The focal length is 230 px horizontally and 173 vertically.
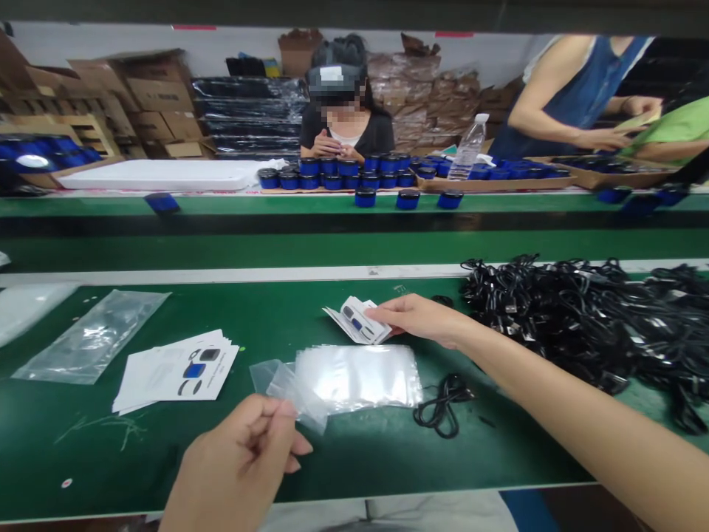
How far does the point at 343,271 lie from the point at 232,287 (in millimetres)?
185

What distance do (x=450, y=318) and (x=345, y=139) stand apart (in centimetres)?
99.2

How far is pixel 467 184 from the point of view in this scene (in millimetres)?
736

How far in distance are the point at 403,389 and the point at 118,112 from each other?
3.709m

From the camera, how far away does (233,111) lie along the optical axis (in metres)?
2.061

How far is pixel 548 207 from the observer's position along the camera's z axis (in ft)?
2.403

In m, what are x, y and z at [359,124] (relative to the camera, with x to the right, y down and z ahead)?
(0.019, -0.690, 0.848)

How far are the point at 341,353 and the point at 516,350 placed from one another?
18.2 centimetres

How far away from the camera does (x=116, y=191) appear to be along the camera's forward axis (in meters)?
0.678

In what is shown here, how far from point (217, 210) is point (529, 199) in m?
0.946

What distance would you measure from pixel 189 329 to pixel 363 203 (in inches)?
21.65

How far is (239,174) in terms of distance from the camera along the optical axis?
72.4cm

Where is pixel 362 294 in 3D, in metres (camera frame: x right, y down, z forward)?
(0.012, 0.061, 0.371)

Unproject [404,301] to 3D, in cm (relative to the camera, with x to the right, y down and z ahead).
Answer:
(5.8, 5.4, 27.1)

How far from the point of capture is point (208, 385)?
0.249m

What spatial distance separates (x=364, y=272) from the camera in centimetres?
41.0

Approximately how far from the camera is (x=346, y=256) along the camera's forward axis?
1399 millimetres

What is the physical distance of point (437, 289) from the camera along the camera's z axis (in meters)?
0.380
